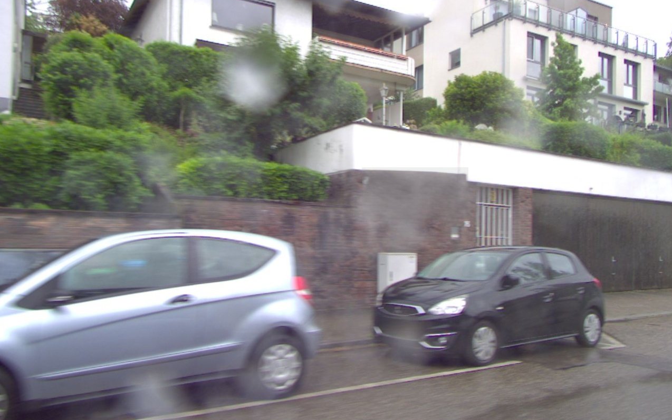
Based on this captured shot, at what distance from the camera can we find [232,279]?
15.7 ft

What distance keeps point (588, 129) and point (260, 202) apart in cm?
1165

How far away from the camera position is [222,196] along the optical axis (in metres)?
9.23

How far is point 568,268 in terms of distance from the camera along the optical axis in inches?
332

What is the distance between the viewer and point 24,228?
728 centimetres

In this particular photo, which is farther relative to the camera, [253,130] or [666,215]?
[666,215]

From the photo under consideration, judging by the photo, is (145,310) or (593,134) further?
(593,134)

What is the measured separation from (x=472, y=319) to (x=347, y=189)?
5012 millimetres

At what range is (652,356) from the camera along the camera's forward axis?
23.1 ft

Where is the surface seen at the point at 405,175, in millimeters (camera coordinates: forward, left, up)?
(12110, -1557, 743)

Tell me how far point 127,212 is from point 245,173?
99.0 inches

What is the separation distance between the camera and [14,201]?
8.34 metres

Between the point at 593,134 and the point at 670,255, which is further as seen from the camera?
the point at 670,255

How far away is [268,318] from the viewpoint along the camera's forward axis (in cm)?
484

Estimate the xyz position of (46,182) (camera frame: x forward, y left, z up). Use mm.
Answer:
(8345, 4900, 455)

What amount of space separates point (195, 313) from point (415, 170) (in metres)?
8.26

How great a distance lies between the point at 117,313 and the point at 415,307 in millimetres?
3928

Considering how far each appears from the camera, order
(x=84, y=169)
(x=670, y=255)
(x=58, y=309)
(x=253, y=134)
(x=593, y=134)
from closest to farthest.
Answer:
1. (x=58, y=309)
2. (x=84, y=169)
3. (x=253, y=134)
4. (x=593, y=134)
5. (x=670, y=255)

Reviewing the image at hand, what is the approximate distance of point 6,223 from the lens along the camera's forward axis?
7138 millimetres

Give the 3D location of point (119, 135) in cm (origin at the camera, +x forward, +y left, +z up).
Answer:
(928, 400, 133)

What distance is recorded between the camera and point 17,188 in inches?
320

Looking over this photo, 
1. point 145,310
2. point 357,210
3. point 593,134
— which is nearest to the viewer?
point 145,310

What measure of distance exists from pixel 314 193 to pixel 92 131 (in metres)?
4.50
